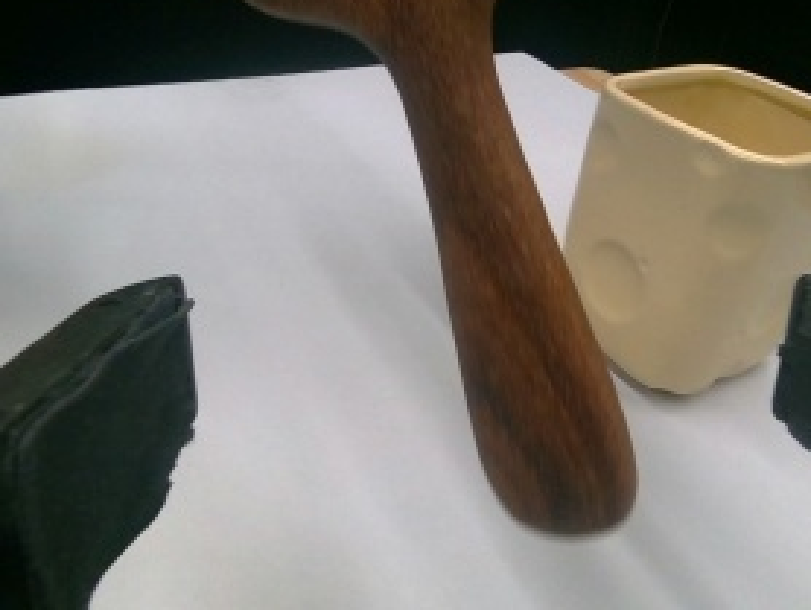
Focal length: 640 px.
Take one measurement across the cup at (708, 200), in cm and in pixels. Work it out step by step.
Physical size ≈ 13.4 cm
Edge pixels: (633, 377), (762, 76)
Apparent size = √((762 - 633)² + (377 - 76)²) = 327 px
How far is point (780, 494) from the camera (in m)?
0.225
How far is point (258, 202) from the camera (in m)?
0.355
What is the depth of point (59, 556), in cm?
6.2
